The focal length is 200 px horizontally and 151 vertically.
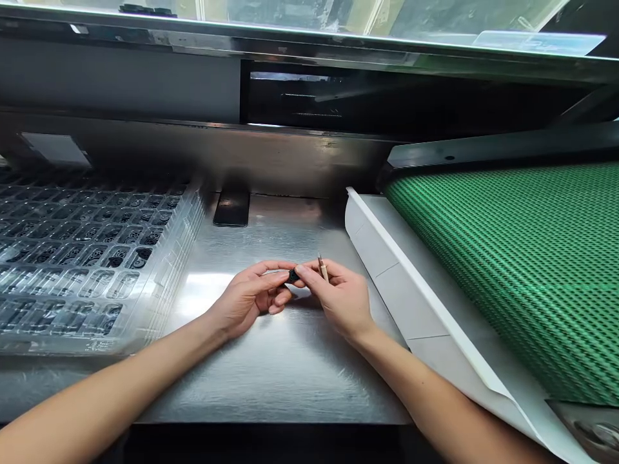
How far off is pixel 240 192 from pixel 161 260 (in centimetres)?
33.9

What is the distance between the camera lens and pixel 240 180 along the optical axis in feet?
1.763

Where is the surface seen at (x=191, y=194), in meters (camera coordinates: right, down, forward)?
(-0.241, -0.103, 0.366)

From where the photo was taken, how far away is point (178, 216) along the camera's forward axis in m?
0.329

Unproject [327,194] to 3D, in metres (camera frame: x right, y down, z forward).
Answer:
(0.047, -0.144, 0.615)

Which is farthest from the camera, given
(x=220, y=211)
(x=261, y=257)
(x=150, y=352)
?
(x=220, y=211)

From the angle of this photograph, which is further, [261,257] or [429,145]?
[429,145]

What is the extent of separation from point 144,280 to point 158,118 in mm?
399

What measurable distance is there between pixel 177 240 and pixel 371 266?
36.5cm

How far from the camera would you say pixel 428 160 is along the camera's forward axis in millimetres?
460

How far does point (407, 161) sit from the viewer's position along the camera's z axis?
45.4 centimetres

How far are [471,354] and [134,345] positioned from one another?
1.189 ft

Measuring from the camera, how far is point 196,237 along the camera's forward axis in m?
0.384

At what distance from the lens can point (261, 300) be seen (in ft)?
0.964

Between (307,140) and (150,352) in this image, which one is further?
(307,140)

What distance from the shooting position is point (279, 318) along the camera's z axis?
315mm

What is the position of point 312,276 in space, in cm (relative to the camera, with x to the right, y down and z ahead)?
(0.1, 7.8, 27.6)

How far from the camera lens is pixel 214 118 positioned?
365 mm

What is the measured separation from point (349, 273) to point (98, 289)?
0.349m

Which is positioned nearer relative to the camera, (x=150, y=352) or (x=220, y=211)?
(x=150, y=352)

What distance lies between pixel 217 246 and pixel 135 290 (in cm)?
18.0

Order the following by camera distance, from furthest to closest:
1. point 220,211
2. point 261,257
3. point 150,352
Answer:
point 220,211
point 261,257
point 150,352

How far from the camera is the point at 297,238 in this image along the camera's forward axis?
46.4 centimetres
